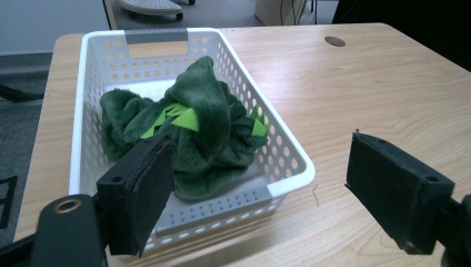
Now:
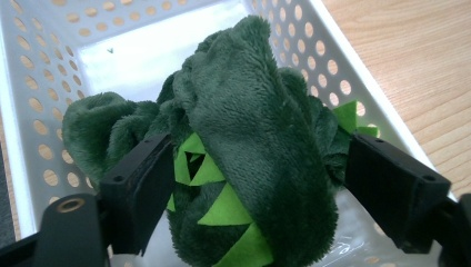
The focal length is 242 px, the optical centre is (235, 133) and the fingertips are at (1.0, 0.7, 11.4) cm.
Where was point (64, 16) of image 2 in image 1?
[109, 65]
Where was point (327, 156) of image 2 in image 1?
[238, 125]
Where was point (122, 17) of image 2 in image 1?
[140, 73]
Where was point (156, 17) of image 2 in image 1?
[159, 77]
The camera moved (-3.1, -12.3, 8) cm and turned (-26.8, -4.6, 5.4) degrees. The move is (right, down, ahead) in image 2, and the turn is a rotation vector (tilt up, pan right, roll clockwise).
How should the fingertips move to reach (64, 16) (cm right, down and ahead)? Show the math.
Same point in image 1: (109, 65)
Lens distortion: small
Without the rotation = (109, 65) rotated by (26.8, 4.6, -5.4) degrees = (89, -64)
Shift in y = -64 - 16 = -80 px
Pixels from centre = -64 - 133 = -197 px
Depth = (focal length × move down - pixels from centre × move ahead) / shift = (242 × (-12.3) - (-197) × 8) / (-80) = (-2976.6 - (-1576)) / (-80) = -1400.6 / (-80) = 17.5 cm
Right of the camera ≈ -12.5 cm
Down from the camera ≈ -8.6 cm
From the fingertips = (right, down, depth) - fingertips = (-12.5, -8.6, 17.5) - (1.0, 0.7, 11.4) = (-13.5, -9.3, 6.1) cm
Would the fingertips close on that exact spot? no
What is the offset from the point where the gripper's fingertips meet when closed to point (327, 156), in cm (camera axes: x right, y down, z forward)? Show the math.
Same point in image 1: (238, 125)
Lens distortion: small
Without the rotation = (238, 125) rotated by (26.8, 4.6, -5.4) degrees = (253, -1)
Shift in y = -1 - 156 = -157 px
Pixels from centre = -1 - 133 = -134 px
Depth = (focal length × move down - pixels from centre × move ahead) / shift = (242 × (-12.3) - (-134) × 8) / (-157) = (-2976.6 - (-1072)) / (-157) = -1904.6 / (-157) = 12.1 cm
Right of the camera = (x - centre x) × depth / focal length = (327 - 235) × 12.1 / 242 = 4.6 cm
Down from the camera = (y - centre y) × depth / focal length = (156 - 133) × 12.1 / 242 = 1.2 cm
From the fingertips = (right, down, depth) - fingertips = (4.6, 1.2, 12.1) - (1.0, 0.7, 11.4) = (3.6, 0.5, 0.7) cm
Would the fingertips close on that exact spot? maybe
